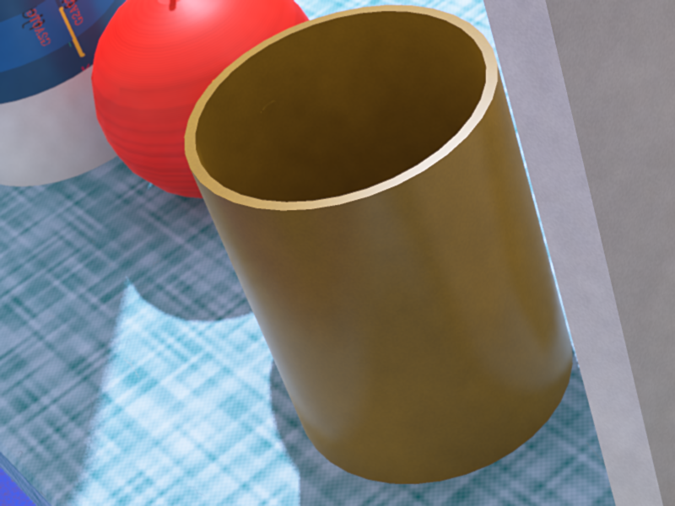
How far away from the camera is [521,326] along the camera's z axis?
17.62 inches

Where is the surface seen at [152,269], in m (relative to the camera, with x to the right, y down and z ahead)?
(-0.065, 0.006, 0.575)

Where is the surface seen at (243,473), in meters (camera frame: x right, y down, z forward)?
(-0.028, 0.066, 0.490)

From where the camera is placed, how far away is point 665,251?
0.373m

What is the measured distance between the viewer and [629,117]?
34.5cm

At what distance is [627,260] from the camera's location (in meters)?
0.362

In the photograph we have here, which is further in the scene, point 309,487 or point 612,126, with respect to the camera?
point 309,487

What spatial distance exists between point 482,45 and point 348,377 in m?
0.096

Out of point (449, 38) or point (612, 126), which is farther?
point (449, 38)

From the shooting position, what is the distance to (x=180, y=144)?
547 millimetres

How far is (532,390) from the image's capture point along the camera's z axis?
461mm

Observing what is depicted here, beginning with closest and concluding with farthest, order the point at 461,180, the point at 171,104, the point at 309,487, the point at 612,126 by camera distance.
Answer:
the point at 612,126, the point at 461,180, the point at 309,487, the point at 171,104

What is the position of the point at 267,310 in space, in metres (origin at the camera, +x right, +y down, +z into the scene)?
(-0.019, 0.016, 0.442)

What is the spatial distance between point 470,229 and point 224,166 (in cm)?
7.9

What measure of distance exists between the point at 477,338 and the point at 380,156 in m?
0.081

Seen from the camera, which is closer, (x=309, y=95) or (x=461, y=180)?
(x=461, y=180)

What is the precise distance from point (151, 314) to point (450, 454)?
5.53 inches

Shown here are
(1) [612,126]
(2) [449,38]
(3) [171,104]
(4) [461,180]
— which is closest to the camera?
(1) [612,126]

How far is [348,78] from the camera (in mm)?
474

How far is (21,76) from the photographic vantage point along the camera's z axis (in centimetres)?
59.9

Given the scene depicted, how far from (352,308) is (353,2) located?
0.889 ft

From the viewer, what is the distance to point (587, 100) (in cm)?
33.2

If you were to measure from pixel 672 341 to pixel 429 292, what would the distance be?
0.216 feet
